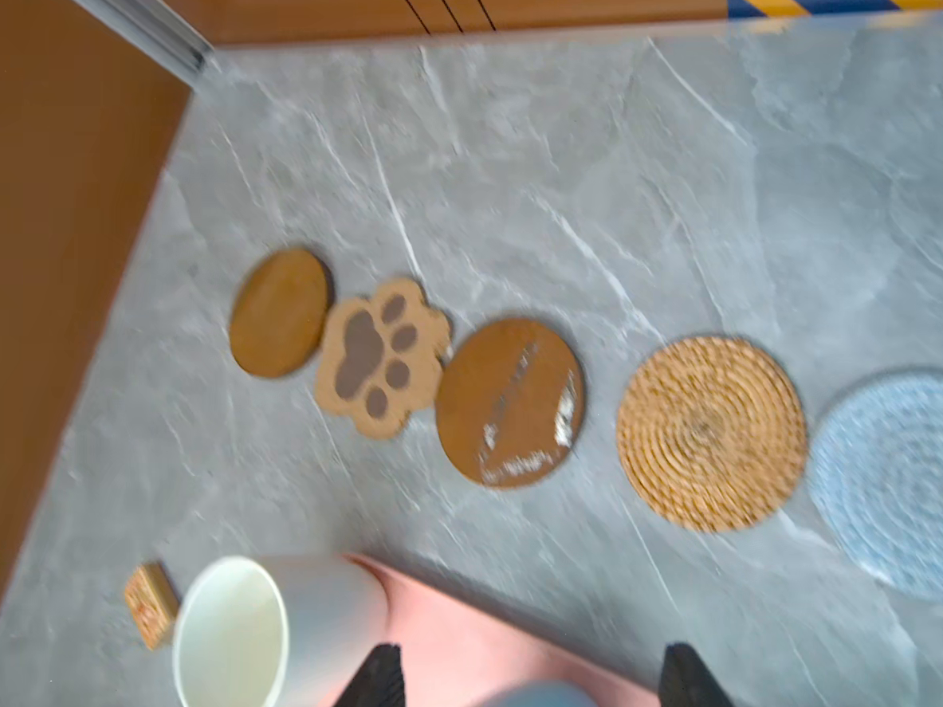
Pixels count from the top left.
Question: How much jaw opening does the straw coaster at (710, 414) require? A rough figure will do.
Answer: 0.11 meters

Question: At what distance from the camera does the straw coaster at (710, 414) appear? A rough figure will do.
Answer: 0.32 meters

Question: I'd like the distance from the camera to the speckled cream mug at (312, 627). A rough figure will do.
Answer: 0.29 meters

